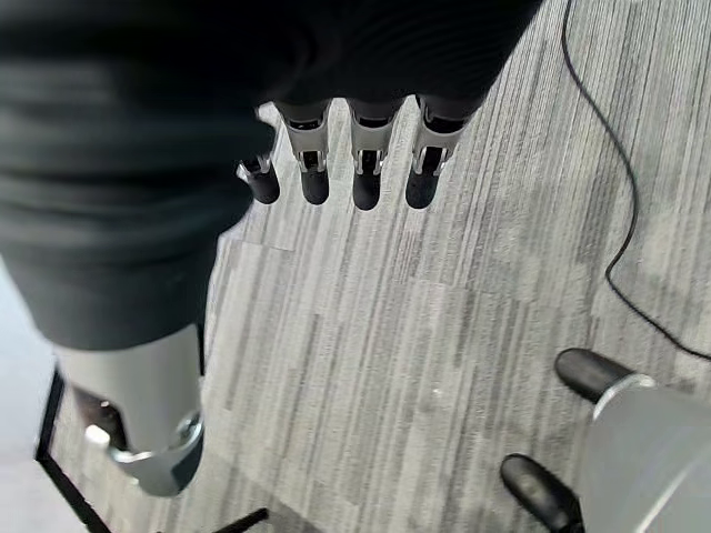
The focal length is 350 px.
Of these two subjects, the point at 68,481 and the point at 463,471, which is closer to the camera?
the point at 463,471

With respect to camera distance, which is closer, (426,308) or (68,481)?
(426,308)

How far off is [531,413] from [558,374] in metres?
0.076

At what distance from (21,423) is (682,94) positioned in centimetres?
211.6

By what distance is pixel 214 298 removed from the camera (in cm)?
102.0

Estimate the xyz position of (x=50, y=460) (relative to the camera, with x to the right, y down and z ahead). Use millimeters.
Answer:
(-1178, 722, 1433)

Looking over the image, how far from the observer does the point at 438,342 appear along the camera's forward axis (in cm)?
65.0

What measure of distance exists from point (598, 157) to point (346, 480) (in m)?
0.741

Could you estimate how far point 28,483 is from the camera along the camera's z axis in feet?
4.200

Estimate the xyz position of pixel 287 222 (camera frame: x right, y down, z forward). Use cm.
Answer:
(-13.1, -15.5, 88.9)

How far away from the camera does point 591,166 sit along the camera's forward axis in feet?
1.849

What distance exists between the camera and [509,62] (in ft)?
2.137

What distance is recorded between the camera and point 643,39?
0.556 m

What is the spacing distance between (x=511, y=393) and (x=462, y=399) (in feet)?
0.262

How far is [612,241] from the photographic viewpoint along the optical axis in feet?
1.775

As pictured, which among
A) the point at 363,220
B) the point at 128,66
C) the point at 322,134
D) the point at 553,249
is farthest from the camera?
the point at 363,220

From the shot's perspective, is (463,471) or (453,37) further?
(463,471)

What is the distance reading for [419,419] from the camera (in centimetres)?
65.5

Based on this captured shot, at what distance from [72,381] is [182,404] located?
0.79 inches

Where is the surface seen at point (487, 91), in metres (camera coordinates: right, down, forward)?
(0.038, -0.049, 0.090)

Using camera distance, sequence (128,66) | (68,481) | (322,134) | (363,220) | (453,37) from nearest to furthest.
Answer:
(128,66) < (453,37) < (322,134) < (363,220) < (68,481)

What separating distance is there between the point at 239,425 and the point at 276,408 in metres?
0.144

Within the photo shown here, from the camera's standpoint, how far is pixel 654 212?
521mm
